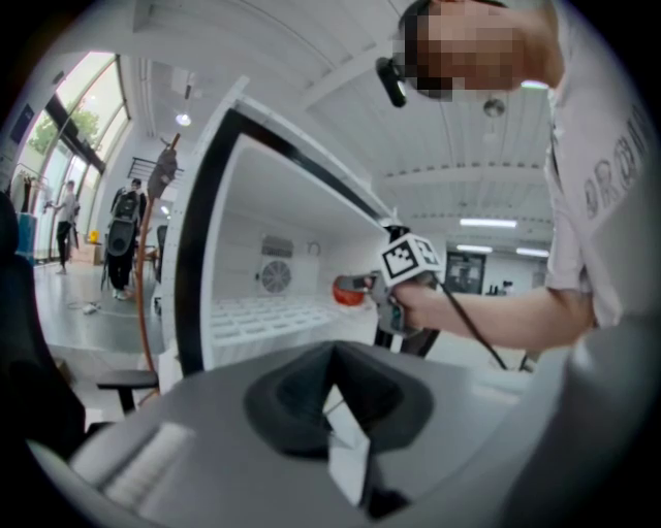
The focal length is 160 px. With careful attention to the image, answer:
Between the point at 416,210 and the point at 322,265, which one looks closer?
the point at 322,265

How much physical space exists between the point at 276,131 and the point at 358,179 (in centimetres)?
72.0

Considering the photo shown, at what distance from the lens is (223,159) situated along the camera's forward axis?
3.98 inches

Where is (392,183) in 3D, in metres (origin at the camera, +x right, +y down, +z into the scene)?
(1.084, -1.433, 2.485)

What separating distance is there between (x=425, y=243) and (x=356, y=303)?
7.51 inches

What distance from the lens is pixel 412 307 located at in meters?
0.235

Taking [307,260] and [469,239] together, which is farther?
[469,239]

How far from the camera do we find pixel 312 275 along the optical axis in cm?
47.7

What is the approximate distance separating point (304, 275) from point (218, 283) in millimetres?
231

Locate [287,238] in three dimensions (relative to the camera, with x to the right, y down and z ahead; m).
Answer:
(-0.115, -0.065, 0.395)

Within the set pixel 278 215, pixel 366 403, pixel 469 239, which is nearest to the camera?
pixel 366 403

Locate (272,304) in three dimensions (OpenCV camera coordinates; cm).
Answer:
(-11.4, 7.9, 28.2)

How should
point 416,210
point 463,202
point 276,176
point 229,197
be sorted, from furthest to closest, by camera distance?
point 416,210 > point 463,202 > point 229,197 > point 276,176

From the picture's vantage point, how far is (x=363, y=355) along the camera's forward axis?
0.084 metres

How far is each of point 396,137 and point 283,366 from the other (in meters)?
2.459

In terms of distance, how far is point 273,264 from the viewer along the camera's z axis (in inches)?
14.34

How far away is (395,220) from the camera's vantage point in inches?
70.03

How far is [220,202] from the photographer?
4.20 inches

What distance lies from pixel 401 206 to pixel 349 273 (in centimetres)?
374.4

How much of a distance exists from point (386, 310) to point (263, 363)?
229 mm

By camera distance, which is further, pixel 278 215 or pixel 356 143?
pixel 356 143

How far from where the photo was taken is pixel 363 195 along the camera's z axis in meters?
1.370

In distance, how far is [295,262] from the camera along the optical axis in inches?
16.66
